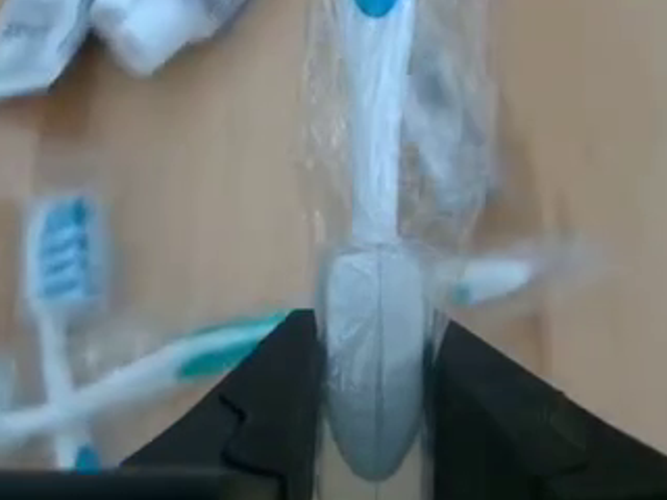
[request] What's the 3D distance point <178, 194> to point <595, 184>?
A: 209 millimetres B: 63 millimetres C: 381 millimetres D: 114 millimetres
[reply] D
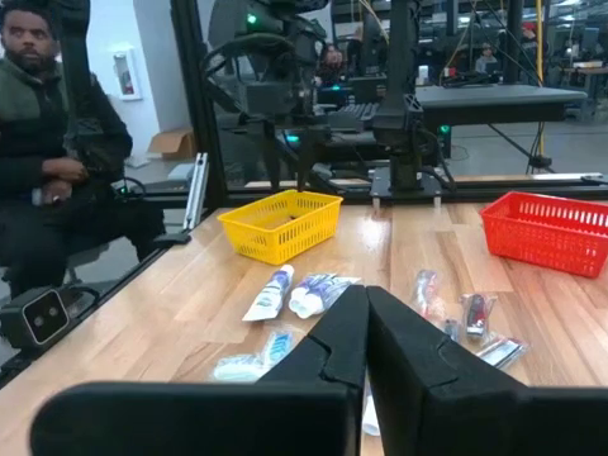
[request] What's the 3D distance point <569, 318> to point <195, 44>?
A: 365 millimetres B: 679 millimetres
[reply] B
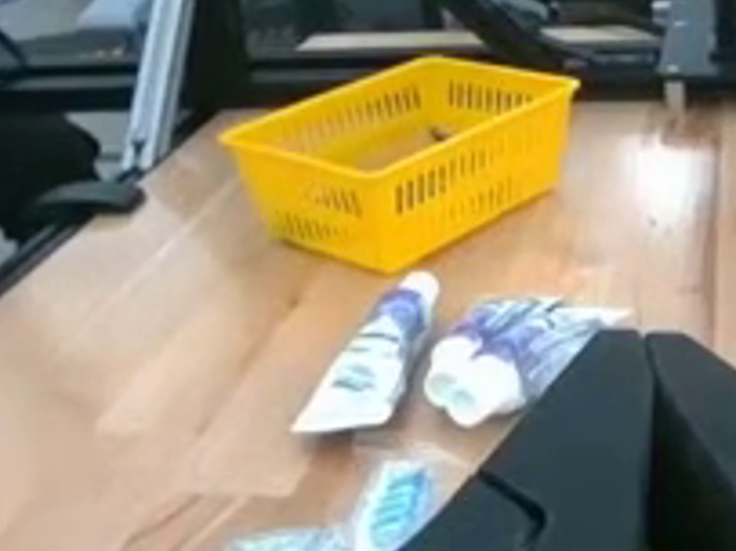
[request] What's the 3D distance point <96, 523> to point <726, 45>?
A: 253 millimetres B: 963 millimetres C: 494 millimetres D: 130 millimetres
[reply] C
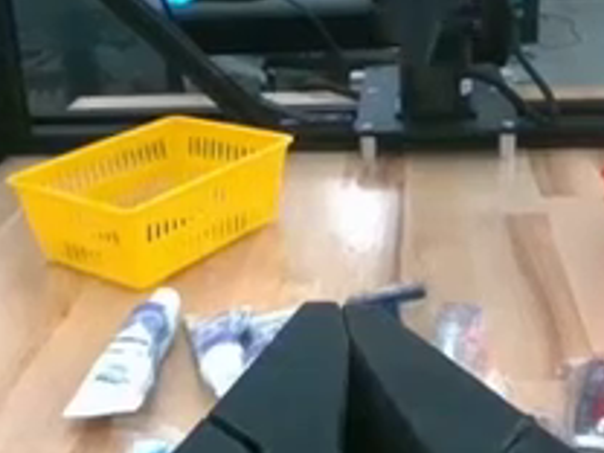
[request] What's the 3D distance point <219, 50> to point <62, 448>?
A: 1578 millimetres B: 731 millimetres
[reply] B
